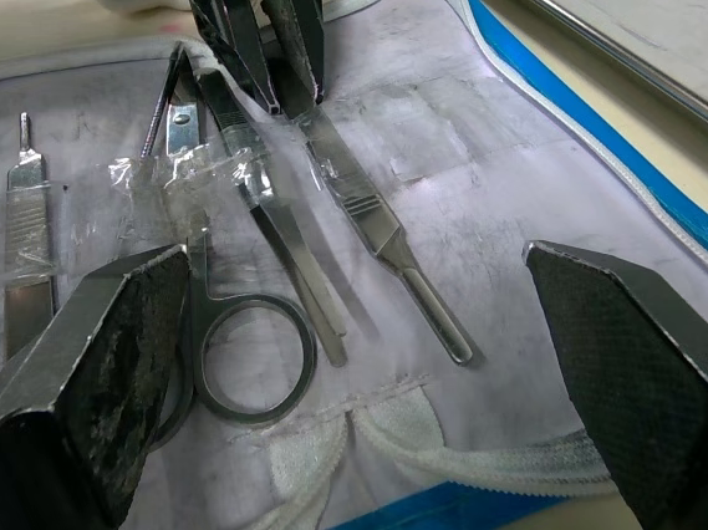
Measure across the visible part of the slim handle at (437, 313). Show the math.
Actual size ≈ 2.3 cm
Endpoints: (407, 268), (469, 360)
Size in pixels = sqrt((469 - 407)^2 + (360 - 268)^2) = 111 px
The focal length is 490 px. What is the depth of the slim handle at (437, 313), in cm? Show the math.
Distance from the camera = focal length * actual size / size in pixels = 490 * 2.3 / 111 = 10.2 cm
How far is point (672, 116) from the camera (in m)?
0.13
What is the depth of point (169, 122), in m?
0.14
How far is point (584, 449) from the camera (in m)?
0.08
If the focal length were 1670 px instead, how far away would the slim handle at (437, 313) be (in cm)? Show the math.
Distance from the camera = focal length * actual size / size in pixels = 1670 * 2.3 / 111 = 34.6 cm
